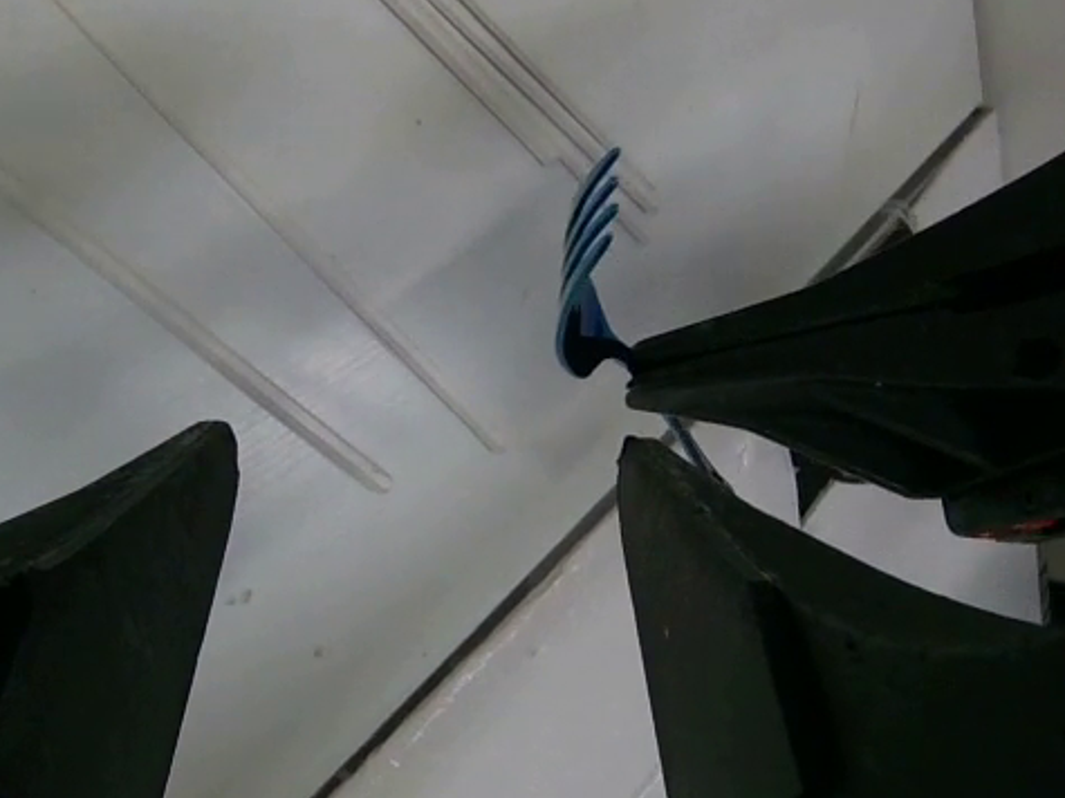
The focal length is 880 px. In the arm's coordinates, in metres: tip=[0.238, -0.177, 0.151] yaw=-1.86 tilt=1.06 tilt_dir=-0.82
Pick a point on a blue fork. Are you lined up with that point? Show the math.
Blue fork: at (588, 341)
Spot straight below the gripper: (111, 392)
Gap right in the picture ≈ 0.043 m
Gap up in the picture ≈ 0.018 m
Picture right, in the arm's axes = (cos(yaw), sin(yaw)) = (cos(-1.86), sin(-1.86)) = (-0.285, -0.958)
Picture up, in the arm's axes = (-sin(yaw), cos(yaw)) = (0.958, -0.285)
Move = gap right * picture right + gap up * picture up = 0.043 * (-0.285, -0.958) + 0.018 * (0.958, -0.285) = (0.005, -0.046) m
Target = tip + move = (0.238, -0.177) + (0.005, -0.046) = (0.243, -0.223) m
Length of the move = sqrt(0.005^2 + (-0.046)^2) = 0.046 m
Lined up (within 0.02 m)? 0.046 >= 0.02, so no
